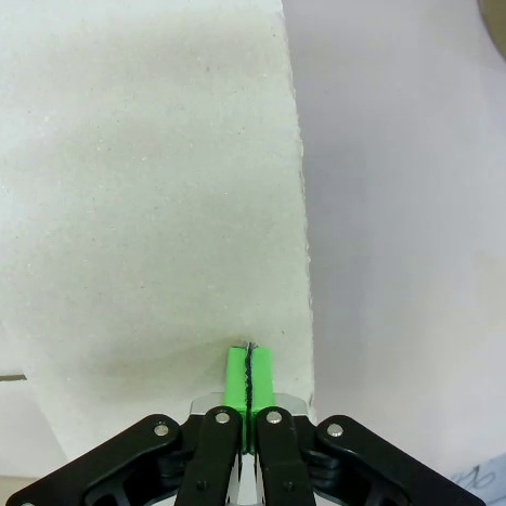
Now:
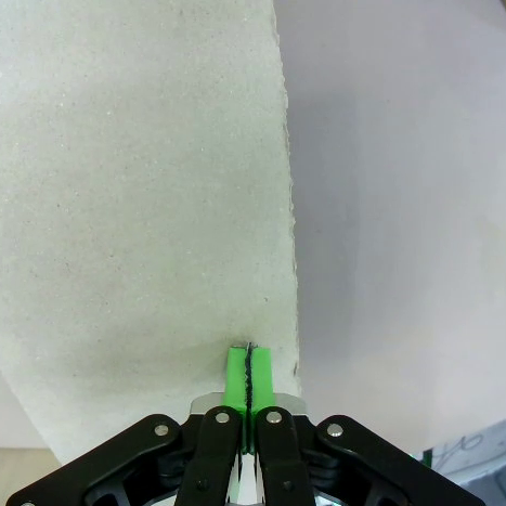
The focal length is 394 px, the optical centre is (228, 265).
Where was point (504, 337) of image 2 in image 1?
out of view
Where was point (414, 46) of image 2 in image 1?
[414, 92]
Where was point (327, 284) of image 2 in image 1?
[337, 319]
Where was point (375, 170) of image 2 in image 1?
[381, 210]
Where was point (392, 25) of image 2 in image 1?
[394, 73]
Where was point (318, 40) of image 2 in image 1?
[326, 90]
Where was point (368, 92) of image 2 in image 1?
[373, 137]
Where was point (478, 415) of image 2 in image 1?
[487, 446]
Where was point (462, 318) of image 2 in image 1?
[467, 349]
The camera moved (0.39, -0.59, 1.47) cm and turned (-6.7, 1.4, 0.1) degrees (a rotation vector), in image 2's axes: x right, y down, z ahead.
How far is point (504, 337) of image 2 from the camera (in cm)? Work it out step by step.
Match in image 1: out of view, so can't triangulate
Depth ≈ 30.2 cm
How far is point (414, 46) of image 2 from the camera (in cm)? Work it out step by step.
Match in image 1: (414, 92)
Lens distortion: too large to triangulate
Depth ≈ 18.2 cm
